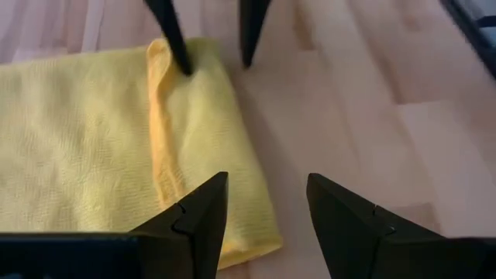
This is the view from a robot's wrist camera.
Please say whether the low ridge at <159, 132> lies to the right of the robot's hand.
no

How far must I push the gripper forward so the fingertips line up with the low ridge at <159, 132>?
Around 4.8 centimeters to go.

